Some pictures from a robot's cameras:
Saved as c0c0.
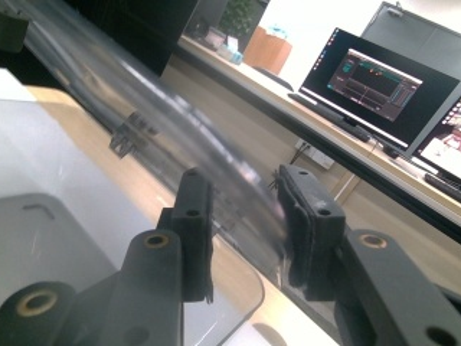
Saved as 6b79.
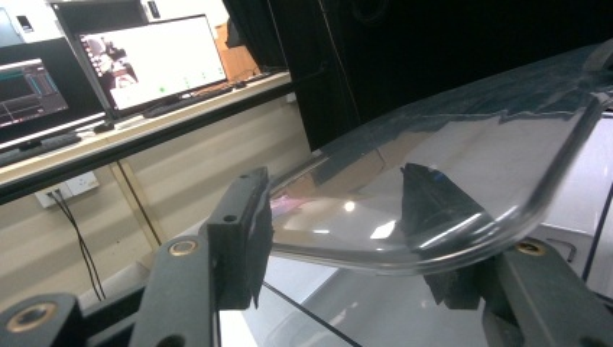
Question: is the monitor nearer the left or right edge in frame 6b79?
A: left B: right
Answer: A

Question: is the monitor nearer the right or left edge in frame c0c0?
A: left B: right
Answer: B

